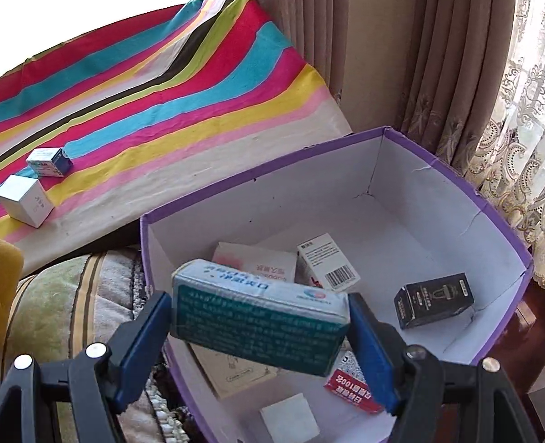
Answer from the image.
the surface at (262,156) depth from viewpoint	28.5 centimetres
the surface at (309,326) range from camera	9.6 centimetres
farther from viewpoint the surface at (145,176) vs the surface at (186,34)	the surface at (186,34)
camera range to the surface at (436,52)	62.6 centimetres
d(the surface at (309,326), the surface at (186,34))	58.0 centimetres
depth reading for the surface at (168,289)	22.4 centimetres
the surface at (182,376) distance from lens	14.6 centimetres
